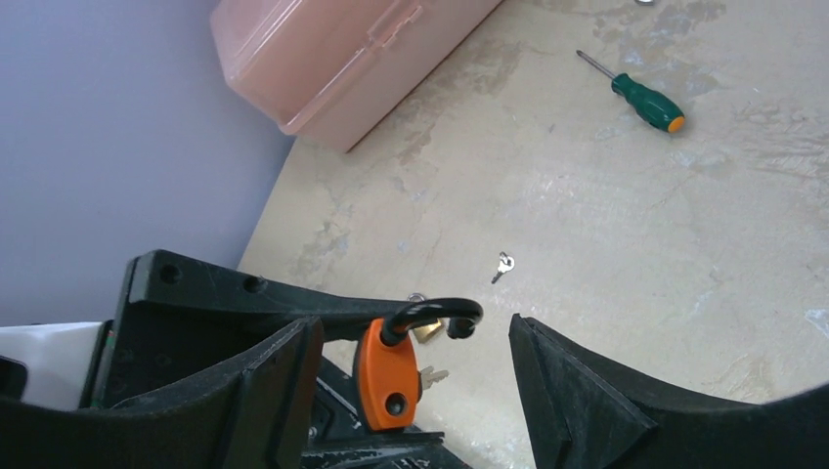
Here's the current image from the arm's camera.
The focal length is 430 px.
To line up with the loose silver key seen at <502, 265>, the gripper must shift right.
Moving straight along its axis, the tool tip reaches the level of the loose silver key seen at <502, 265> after 21.9 cm.
